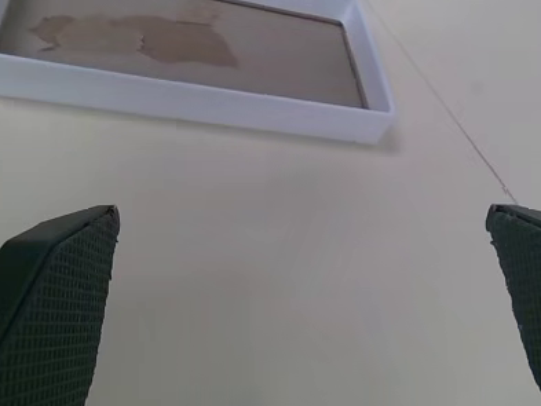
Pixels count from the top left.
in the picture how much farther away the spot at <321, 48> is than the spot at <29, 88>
Close to 8.3 cm.

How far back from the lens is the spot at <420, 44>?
Looks like 31.5 cm.

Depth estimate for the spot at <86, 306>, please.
Roughly 8.2 cm.

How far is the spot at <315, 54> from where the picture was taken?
Approximately 27.8 cm.

